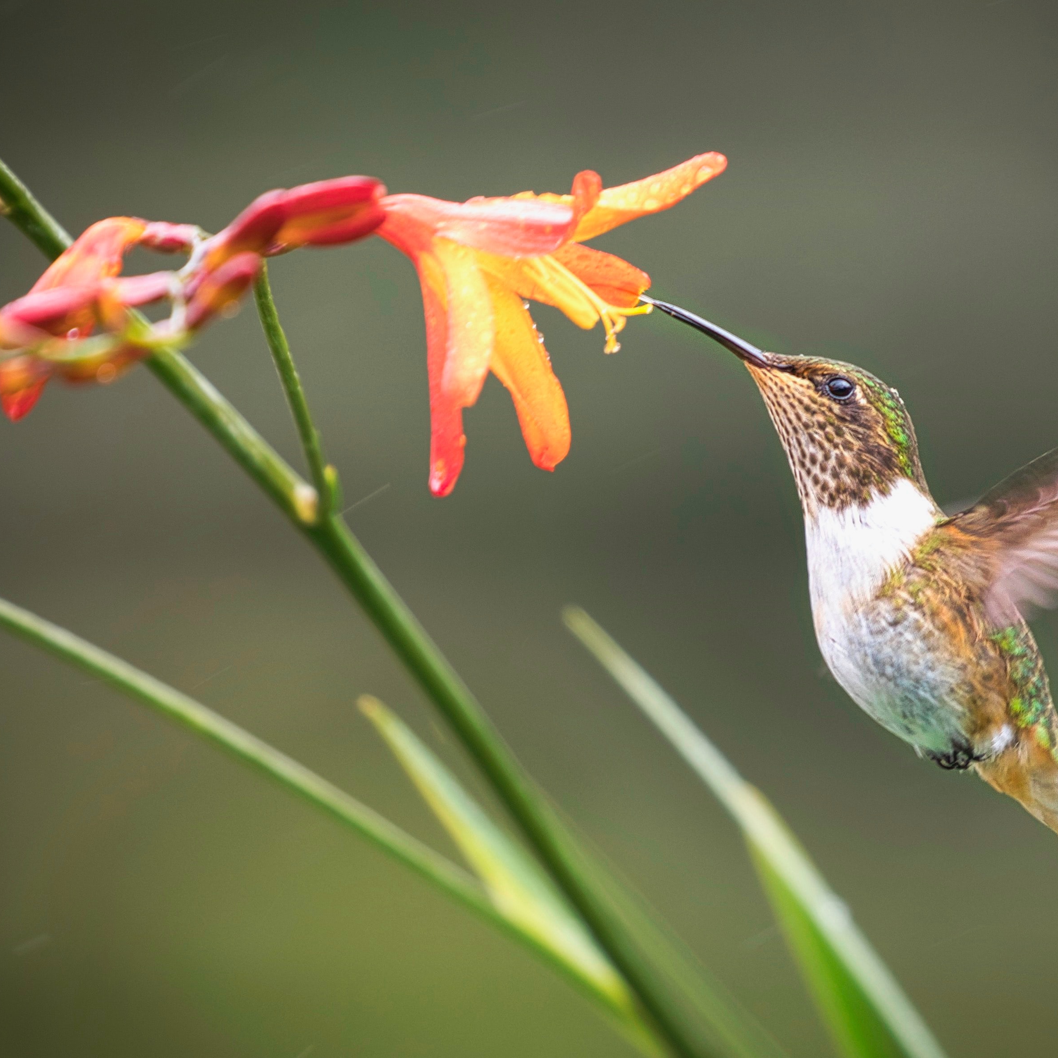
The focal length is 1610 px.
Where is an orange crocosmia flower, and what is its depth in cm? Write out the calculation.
Position in the image: (512, 271)
Edges: (431, 487), (707, 152)
Size in pixels = sqrt((707 - 431)^2 + (487 - 152)^2) = 434 px
Actual size: about 3.7 cm
Depth = focal length * actual size / size in pixels = 1610 * 3.7 / 434 = 13.7 cm
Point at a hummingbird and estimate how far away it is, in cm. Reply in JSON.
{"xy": [998, 556], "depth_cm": 17.0}
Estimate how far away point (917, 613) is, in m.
0.169
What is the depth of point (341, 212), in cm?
11.5
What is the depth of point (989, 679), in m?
0.178
